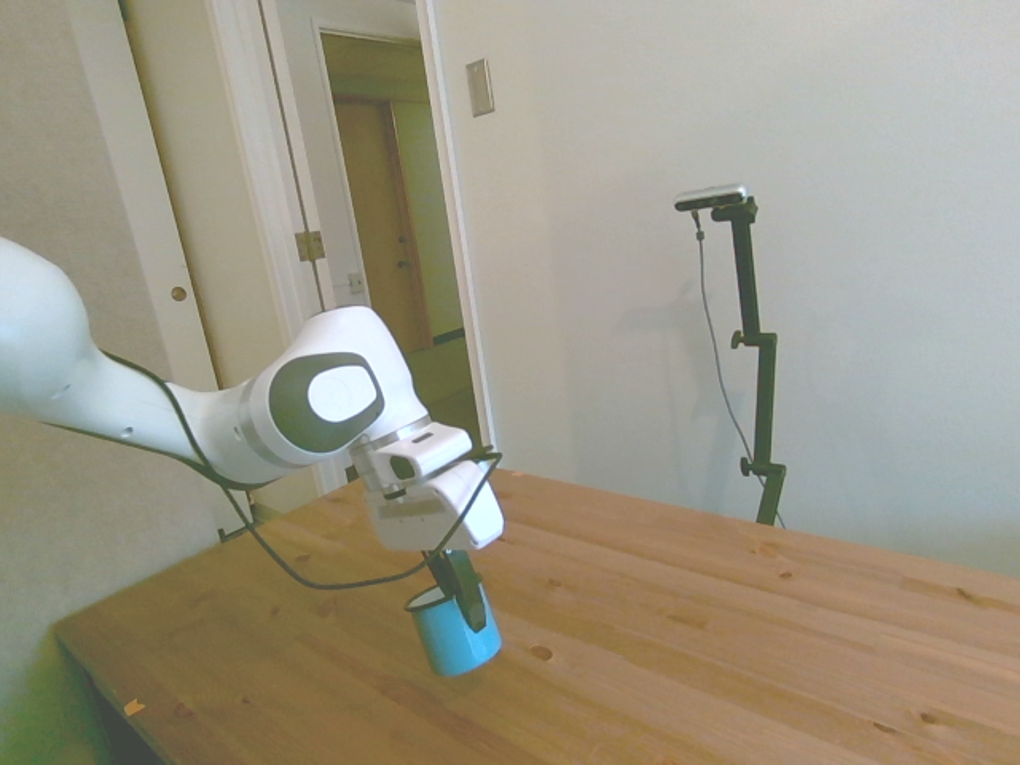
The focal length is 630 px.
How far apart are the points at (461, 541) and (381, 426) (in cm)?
13.0
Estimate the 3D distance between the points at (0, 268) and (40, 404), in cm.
9.4
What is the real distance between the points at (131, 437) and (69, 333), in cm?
14.1
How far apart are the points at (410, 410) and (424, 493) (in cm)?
8.1
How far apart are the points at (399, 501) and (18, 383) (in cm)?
34.2
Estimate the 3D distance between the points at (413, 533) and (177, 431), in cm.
24.0
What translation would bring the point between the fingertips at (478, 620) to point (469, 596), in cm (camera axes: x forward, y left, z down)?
-1.5, 0.9, -3.0
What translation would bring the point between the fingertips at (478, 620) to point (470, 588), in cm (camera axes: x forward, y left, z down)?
-1.4, 0.7, -3.7
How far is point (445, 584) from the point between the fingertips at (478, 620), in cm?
5.1
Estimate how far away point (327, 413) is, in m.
0.53
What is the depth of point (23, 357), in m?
0.39
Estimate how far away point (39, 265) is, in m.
0.40
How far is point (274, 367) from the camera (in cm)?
53.6
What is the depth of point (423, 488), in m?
0.58
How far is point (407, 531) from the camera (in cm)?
65.4
